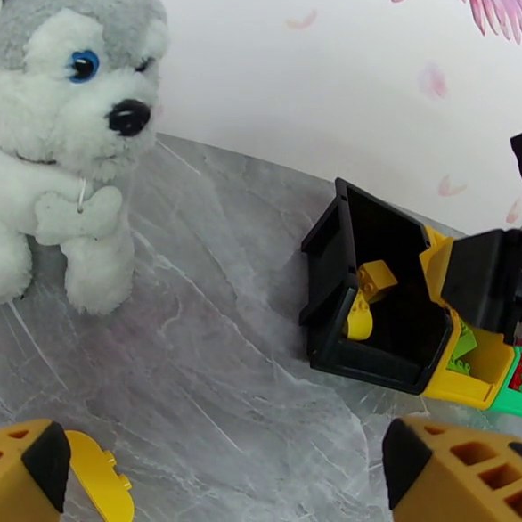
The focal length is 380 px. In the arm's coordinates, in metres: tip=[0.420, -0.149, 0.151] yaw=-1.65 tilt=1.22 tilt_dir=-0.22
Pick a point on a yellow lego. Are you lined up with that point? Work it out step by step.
Yellow lego: at (96, 480)
Where the gripper would land if it went straight down: (143, 486)
Offset right in the picture ~ -0.030 m
Offset up in the picture ~ -0.004 m
Picture right, in the arm's axes = (cos(yaw), sin(yaw)) = (cos(-1.65), sin(-1.65)) = (-0.079, -0.997)
Picture up, in the arm's axes = (-sin(yaw), cos(yaw)) = (0.997, -0.079)
Move = offset right * picture right + offset up * picture up = -0.030 * (-0.079, -0.997) + (-0.004) * (0.997, -0.079) = (-0.002, 0.030) m
New position = tip + move = (0.420, -0.149) + (-0.002, 0.030) = (0.418, -0.119) m
Distance to move = sqrt((-0.002)**2 + 0.030**2) = 0.030 m
Lined up (within 0.02 m)? 0.030 >= 0.02, so no
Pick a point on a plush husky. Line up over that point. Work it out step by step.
Plush husky: at (61, 142)
Where the gripper would land if it went straight down: (143, 486)
Offset right in the picture ~ -0.079 m
Offset up in the picture ~ 0.111 m
Picture right, in the arm's axes = (cos(yaw), sin(yaw)) = (cos(-1.65), sin(-1.65)) = (-0.079, -0.997)
Picture up, in the arm's axes = (-sin(yaw), cos(yaw)) = (0.997, -0.079)
Move = offset right * picture right + offset up * picture up = -0.079 * (-0.079, -0.997) + 0.111 * (0.997, -0.079) = (0.117, 0.070) m
New position = tip + move = (0.420, -0.149) + (0.117, 0.070) = (0.537, -0.079) m
Distance to move = sqrt(0.117**2 + 0.070**2) = 0.136 m
Already lined up (within 0.02 m)? 0.136 >= 0.02, so no
